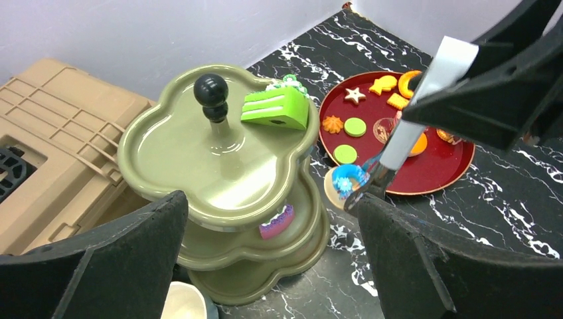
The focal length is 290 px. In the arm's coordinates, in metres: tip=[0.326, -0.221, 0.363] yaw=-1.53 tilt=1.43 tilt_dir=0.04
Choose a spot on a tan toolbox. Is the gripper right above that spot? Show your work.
Tan toolbox: at (67, 113)
Where the gripper would land: (278, 291)
Offset right in the picture ≈ -0.267 m
Offset up in the picture ≈ 0.181 m
Picture right, in the arm's axes = (cos(yaw), sin(yaw)) = (cos(-1.53), sin(-1.53)) = (0.041, -0.999)
Picture up, in the arm's axes = (-sin(yaw), cos(yaw)) = (0.999, 0.041)
Move = offset right * picture right + offset up * picture up = -0.267 * (0.041, -0.999) + 0.181 * (0.999, 0.041) = (0.170, 0.274) m
Target = tip + move = (0.326, -0.221) + (0.170, 0.274) = (0.496, 0.053) m
Length of the move = sqrt(0.170^2 + 0.274^2) = 0.322 m
Lined up (within 0.02 m)? 0.322 >= 0.02, so no
